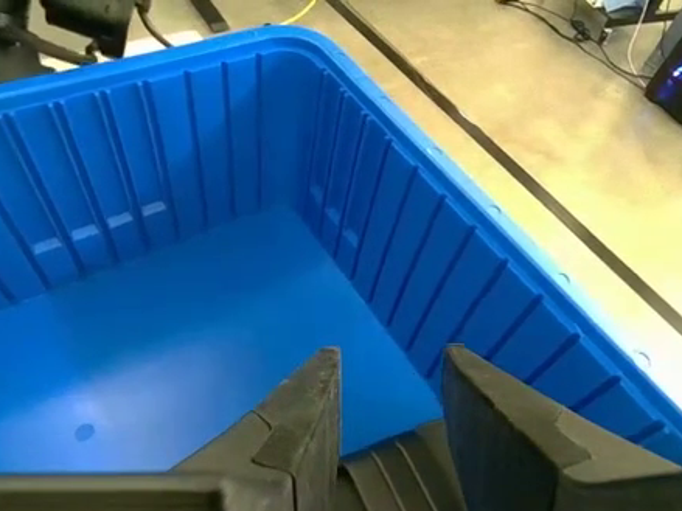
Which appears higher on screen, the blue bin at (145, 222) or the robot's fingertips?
The blue bin at (145, 222) is higher in the picture.

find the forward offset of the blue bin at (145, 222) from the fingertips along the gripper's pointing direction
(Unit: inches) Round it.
Looks like 15in.

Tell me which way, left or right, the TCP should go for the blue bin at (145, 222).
Hmm, left.

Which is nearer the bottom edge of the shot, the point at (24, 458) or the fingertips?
The point at (24, 458) is closer to the bottom edge than the fingertips.

